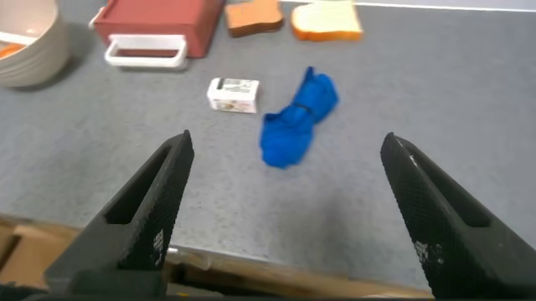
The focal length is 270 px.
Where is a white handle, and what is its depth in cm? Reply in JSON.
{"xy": [140, 42], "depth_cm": 51.1}
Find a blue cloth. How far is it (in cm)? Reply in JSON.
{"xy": [287, 126], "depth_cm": 38.0}
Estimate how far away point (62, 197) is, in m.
0.410
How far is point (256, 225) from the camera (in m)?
0.370
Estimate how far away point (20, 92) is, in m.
0.529
